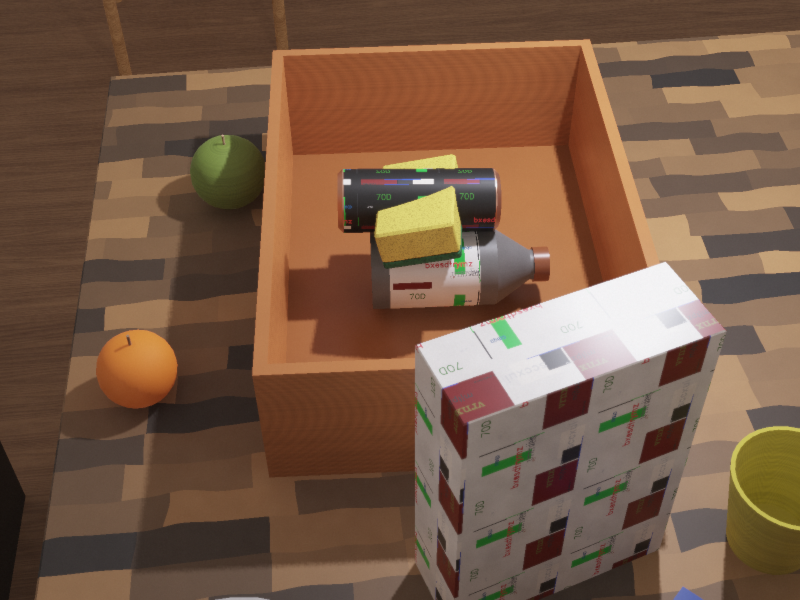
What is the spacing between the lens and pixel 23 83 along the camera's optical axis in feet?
8.423

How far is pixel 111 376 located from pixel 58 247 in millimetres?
1426

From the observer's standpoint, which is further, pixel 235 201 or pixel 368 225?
pixel 235 201

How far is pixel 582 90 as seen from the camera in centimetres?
101.2

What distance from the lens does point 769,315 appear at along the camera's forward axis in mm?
930

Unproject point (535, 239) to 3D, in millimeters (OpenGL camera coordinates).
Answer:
(126, 56, -995)

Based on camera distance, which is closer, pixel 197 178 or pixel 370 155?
pixel 197 178

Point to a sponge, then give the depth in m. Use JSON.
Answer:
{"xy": [421, 224], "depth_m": 0.844}

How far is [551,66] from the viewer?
3.363 ft

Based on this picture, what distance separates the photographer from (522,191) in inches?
41.09

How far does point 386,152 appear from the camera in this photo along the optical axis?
108.8cm

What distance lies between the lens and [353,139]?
1.076m

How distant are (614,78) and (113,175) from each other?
547 millimetres

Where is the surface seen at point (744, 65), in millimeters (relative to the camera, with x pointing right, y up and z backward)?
(384, 261, -1196)

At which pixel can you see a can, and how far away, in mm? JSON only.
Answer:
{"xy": [414, 186], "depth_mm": 872}

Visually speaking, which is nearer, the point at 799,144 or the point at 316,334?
the point at 316,334

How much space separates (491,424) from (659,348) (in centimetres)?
10.6

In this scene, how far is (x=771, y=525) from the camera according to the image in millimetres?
700

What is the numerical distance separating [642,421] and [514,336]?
0.100 metres
